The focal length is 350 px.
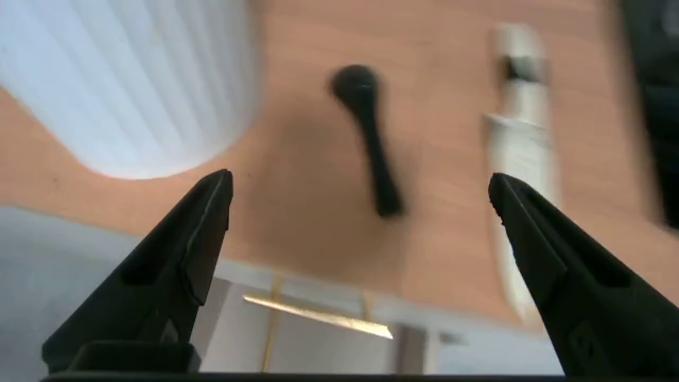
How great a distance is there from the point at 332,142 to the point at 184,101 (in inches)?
4.86

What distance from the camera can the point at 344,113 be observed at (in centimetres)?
30.5

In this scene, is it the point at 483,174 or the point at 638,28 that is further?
the point at 638,28

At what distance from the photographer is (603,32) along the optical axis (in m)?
0.413

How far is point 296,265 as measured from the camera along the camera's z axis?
0.238 metres

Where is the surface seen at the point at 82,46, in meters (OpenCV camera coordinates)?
(-0.109, -0.061, 0.147)

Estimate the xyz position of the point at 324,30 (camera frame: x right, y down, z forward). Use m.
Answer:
(-0.014, -0.163, 0.355)

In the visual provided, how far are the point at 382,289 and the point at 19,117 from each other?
0.304 m

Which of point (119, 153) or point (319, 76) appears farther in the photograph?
point (319, 76)

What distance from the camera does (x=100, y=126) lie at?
19.4cm

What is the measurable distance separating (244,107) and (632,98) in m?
0.398

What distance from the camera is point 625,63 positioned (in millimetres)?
389

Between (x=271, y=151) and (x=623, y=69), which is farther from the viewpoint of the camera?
(x=623, y=69)

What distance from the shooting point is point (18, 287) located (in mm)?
923

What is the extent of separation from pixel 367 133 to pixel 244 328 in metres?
0.459

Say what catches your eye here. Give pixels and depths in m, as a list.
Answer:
- black spoon (371, 138): 0.272 m

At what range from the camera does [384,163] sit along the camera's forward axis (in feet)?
0.870

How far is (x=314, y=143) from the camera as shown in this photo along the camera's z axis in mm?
286
